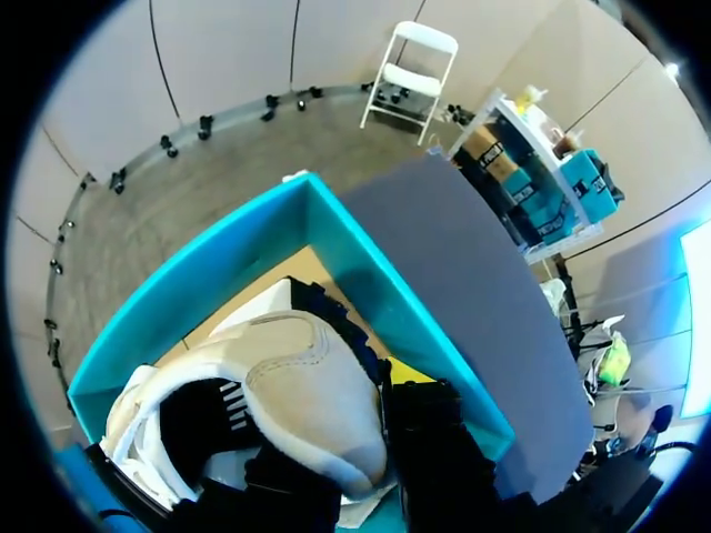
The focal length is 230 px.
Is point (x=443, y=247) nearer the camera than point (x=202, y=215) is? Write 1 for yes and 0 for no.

1

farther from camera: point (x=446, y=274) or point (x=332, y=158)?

point (x=332, y=158)

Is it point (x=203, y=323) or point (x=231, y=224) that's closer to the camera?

point (x=231, y=224)

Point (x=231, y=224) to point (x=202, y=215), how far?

approx. 47 in

